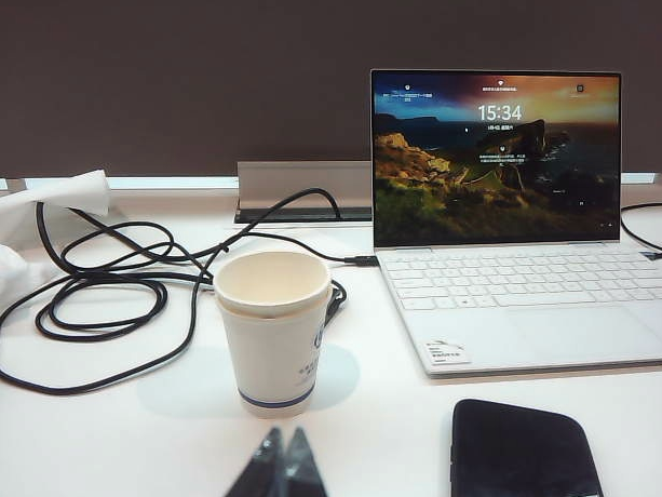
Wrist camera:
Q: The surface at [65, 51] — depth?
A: Roughly 63.3 centimetres from the viewpoint.
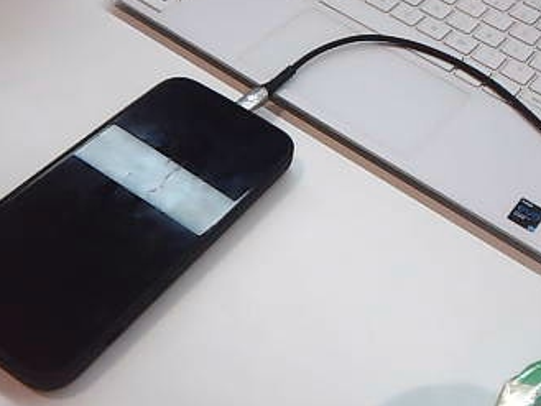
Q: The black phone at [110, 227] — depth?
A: Roughly 33.0 centimetres from the viewpoint.
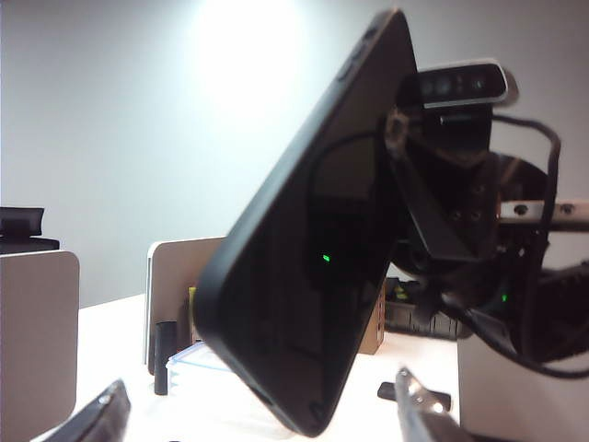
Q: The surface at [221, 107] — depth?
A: Roughly 249.9 centimetres from the viewpoint.
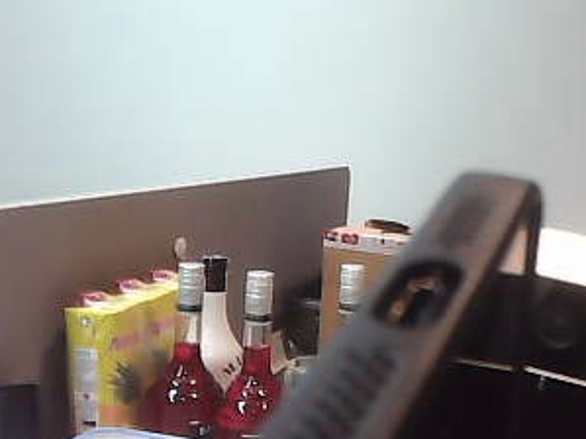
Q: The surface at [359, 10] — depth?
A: Roughly 224.8 centimetres from the viewpoint.
